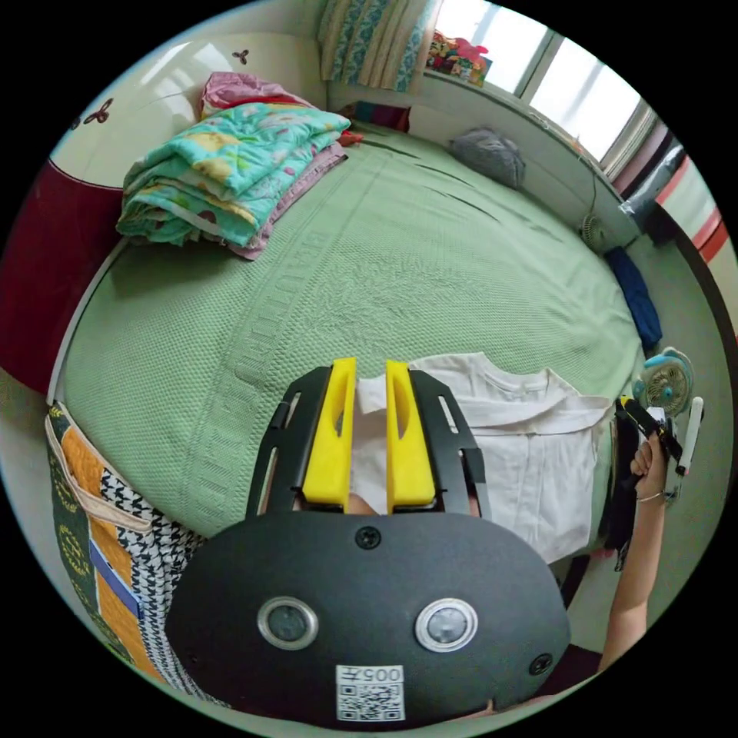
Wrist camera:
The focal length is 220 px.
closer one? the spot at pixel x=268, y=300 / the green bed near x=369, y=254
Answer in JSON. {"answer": "spot at pixel x=268, y=300"}
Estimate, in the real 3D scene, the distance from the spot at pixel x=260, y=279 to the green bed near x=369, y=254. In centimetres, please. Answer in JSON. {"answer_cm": 19.0}
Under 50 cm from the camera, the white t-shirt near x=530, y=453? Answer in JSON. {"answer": true}
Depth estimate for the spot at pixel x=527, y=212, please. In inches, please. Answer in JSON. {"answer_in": 24.6}
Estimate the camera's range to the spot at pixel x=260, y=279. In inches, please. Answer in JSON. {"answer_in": 11.7}
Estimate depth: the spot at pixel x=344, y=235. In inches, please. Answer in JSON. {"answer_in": 13.9}
